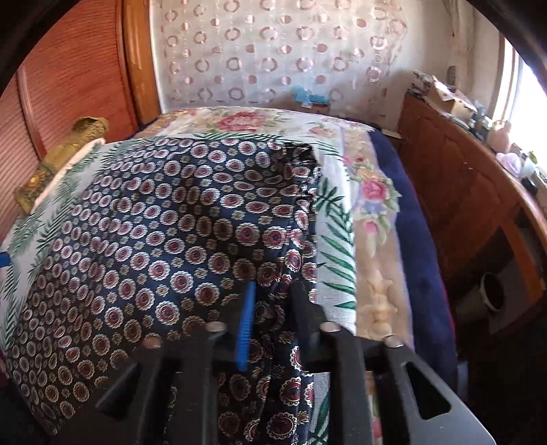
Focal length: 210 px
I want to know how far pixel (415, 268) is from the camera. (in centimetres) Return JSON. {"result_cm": 46.1}
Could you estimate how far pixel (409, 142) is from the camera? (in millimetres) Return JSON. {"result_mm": 1368}
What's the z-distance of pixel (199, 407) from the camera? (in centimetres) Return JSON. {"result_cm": 3.8}
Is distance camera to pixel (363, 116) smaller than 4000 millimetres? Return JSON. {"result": true}
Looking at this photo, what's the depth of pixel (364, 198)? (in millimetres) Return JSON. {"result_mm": 634}
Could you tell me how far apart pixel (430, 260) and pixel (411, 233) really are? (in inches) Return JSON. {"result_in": 4.1}
